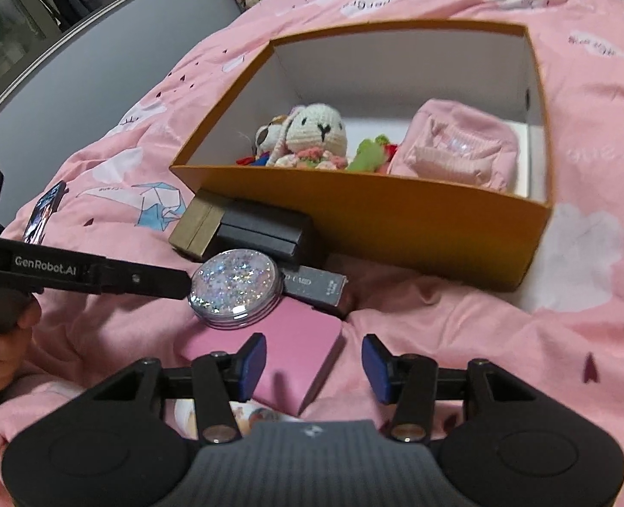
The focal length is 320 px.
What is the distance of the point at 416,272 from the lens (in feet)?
0.821

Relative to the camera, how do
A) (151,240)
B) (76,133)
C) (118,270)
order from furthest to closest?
1. (76,133)
2. (151,240)
3. (118,270)

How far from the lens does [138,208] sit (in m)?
0.312

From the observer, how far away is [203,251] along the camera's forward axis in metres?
0.255

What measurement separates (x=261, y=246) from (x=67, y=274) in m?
0.147

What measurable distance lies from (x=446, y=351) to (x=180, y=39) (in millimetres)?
2044

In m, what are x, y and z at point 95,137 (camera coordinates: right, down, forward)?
(-1.038, -0.565, 1.217)

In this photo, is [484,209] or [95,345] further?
[95,345]

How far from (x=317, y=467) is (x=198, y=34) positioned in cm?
218.2

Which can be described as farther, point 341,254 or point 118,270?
point 341,254

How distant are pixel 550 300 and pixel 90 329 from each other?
35.2 cm

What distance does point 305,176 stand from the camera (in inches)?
7.83

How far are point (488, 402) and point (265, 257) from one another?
19.5cm

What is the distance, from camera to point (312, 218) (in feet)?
0.807

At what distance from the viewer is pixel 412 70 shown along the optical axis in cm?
30.3

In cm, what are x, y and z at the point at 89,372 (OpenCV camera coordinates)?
(-18.8, 9.9, 21.0)

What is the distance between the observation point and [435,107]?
0.235m

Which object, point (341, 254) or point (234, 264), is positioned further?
point (341, 254)

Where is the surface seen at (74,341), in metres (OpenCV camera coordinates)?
(-0.203, 0.073, 0.213)

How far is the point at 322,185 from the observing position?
20.2 centimetres

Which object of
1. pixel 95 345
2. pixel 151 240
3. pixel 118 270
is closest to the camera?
pixel 118 270

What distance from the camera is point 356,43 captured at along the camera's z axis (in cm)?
29.9

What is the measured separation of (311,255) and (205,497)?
22.5cm
